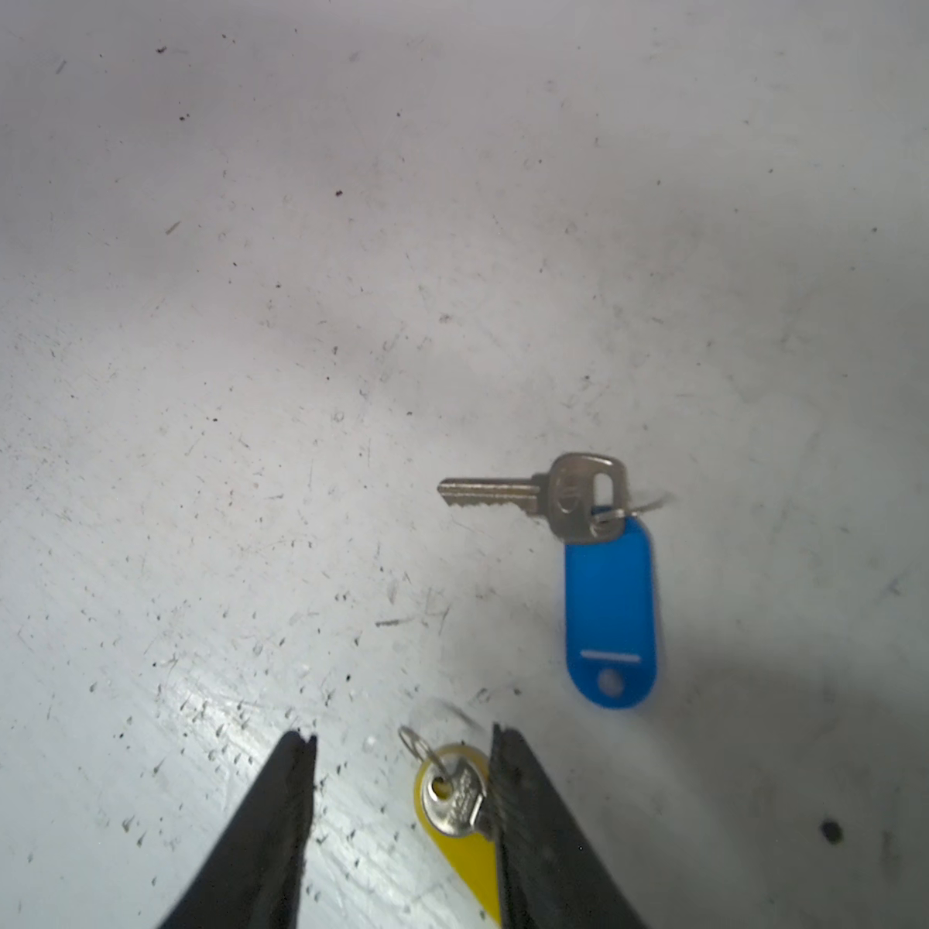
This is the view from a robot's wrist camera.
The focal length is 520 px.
lateral move to align with the blue key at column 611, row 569 (centimetres; count right as positive) = +6
fingertip plane to the blue key (centimetres) = 5
